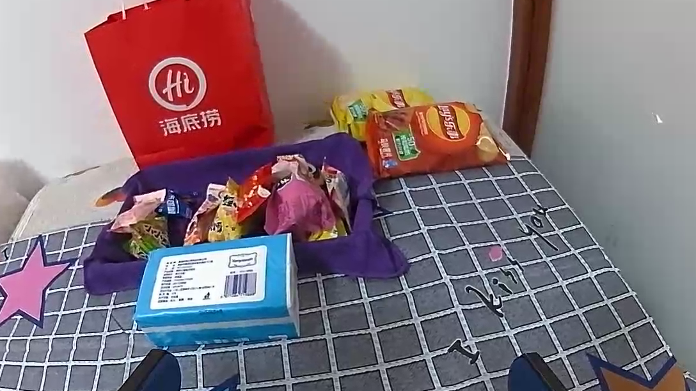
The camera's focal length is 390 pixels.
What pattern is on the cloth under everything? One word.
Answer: Checkered
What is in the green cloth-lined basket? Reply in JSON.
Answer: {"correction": "the cloth is purple, not green", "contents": "small wrapped snacks"}
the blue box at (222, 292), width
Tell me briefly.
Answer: I'd put it at 3.8 inches.
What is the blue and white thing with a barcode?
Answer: It looks like a pack of tissues.
